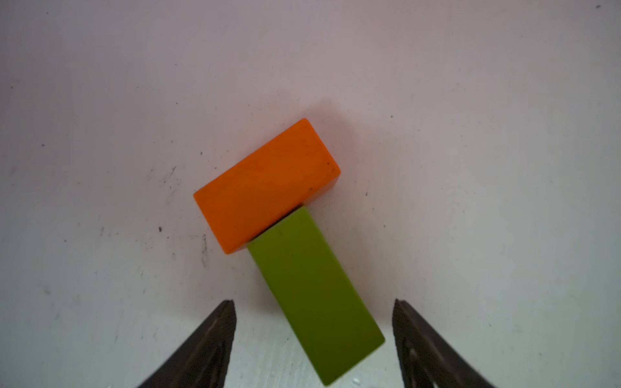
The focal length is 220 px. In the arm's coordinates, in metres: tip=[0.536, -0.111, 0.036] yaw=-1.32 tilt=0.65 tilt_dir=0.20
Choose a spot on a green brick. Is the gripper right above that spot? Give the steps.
Green brick: at (335, 328)
Going straight down, the gripper lands at: (311, 313)
Gap right in the image ~ 0.010 m
Gap up in the image ~ -0.002 m
Image right, in the arm's axes = (cos(yaw), sin(yaw)) = (cos(-1.32), sin(-1.32)) = (0.248, -0.969)
Image up, in the arm's axes = (-sin(yaw), cos(yaw)) = (0.969, 0.248)
Move = gap right * image right + gap up * image up = 0.010 * (0.248, -0.969) + (-0.002) * (0.969, 0.248) = (0.001, -0.010) m
New position = tip + move = (0.536, -0.111) + (0.001, -0.010) = (0.537, -0.121) m
Distance to move = sqrt(0.001**2 + (-0.010)**2) = 0.010 m
Lined up (within 0.02 m)? 0.010 < 0.02, so yes
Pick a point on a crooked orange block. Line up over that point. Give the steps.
Crooked orange block: at (289, 171)
Going straight down, the gripper lands at: (311, 313)
Gap right in the image ~ -0.009 m
Gap up in the image ~ 0.058 m
Image right, in the arm's axes = (cos(yaw), sin(yaw)) = (cos(-1.32), sin(-1.32)) = (0.248, -0.969)
Image up, in the arm's axes = (-sin(yaw), cos(yaw)) = (0.969, 0.248)
Move = gap right * image right + gap up * image up = -0.009 * (0.248, -0.969) + 0.058 * (0.969, 0.248) = (0.054, 0.023) m
New position = tip + move = (0.536, -0.111) + (0.054, 0.023) = (0.590, -0.088) m
Distance to move = sqrt(0.054**2 + 0.023**2) = 0.059 m
Lined up before the move (within 0.02 m)? 0.059 >= 0.02, so no
